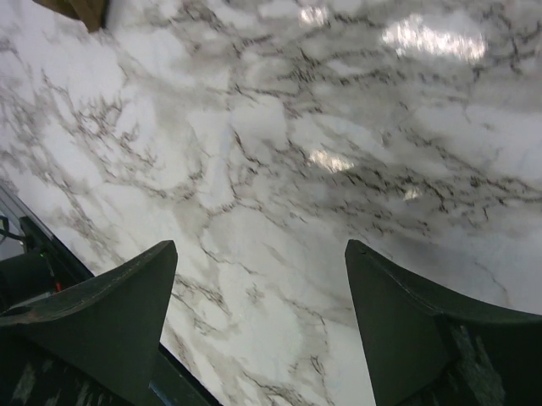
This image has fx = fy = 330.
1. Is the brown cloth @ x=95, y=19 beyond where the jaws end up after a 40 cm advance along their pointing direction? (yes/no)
No.
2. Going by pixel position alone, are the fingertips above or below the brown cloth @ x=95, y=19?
The fingertips appear below the brown cloth @ x=95, y=19 in the photo.
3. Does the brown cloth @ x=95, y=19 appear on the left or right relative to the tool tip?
Should be left.
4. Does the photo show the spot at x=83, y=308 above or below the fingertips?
In the photo, the spot at x=83, y=308 is below the fingertips.
